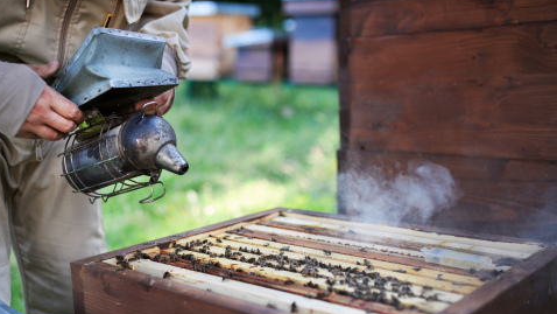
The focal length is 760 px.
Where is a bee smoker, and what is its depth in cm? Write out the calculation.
Pixel: (115, 117)
Edge pixels: (115, 30), (120, 194)
Apparent size = sqrt((120 - 115)**2 + (194 - 30)**2) = 164 px
True size ~ 26.5 cm
Distance = focal length * true size / apparent size = 760 * 26.5 / 164 = 122.8 cm
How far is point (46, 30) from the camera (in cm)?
138.0
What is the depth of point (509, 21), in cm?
140.9
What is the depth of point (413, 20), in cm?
154.5
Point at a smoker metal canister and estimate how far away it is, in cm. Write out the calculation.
Pixel: (124, 154)
Edge pixels: (63, 172), (175, 140)
Apparent size = sqrt((175 - 63)**2 + (172 - 140)**2) = 116 px
True size ~ 18.7 cm
Distance = focal length * true size / apparent size = 760 * 18.7 / 116 = 122.5 cm
